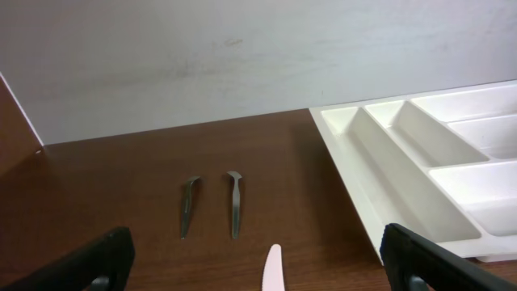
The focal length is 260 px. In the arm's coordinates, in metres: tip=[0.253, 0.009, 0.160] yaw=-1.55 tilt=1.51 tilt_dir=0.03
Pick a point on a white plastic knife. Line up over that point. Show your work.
White plastic knife: at (273, 274)
Going straight down, the gripper lands: below the image
Error right in the image: about -0.007 m
Error up in the image: about 0.101 m
Image right, in the arm's axes = (cos(yaw), sin(yaw)) = (cos(-1.55), sin(-1.55)) = (0.021, -1.000)
Image up, in the arm's axes = (-sin(yaw), cos(yaw)) = (1.000, 0.021)
Move = error right * image right + error up * image up = -0.007 * (0.021, -1.000) + 0.101 * (1.000, 0.021) = (0.101, 0.009) m
Target = tip + move = (0.253, 0.009) + (0.101, 0.009) = (0.354, 0.018) m
Distance to move = sqrt(0.101^2 + 0.009^2) = 0.101 m
Already lined up (within 0.02 m)? 0.101 >= 0.02, so no
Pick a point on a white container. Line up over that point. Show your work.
White container: at (422, 146)
Going straight down, the gripper lands: below the image
Error right in the image: about 0.240 m
Error up in the image: about 0.291 m
Image right, in the arm's axes = (cos(yaw), sin(yaw)) = (cos(-1.55), sin(-1.55)) = (0.021, -1.000)
Image up, in the arm's axes = (-sin(yaw), cos(yaw)) = (1.000, 0.021)
Move = error right * image right + error up * image up = 0.240 * (0.021, -1.000) + 0.291 * (1.000, 0.021) = (0.296, -0.234) m
Target = tip + move = (0.253, 0.009) + (0.296, -0.234) = (0.549, -0.225) m
Distance to move = sqrt(0.296^2 + (-0.234)^2) = 0.377 m
Already lined up (within 0.02 m)? 0.377 >= 0.02, so no
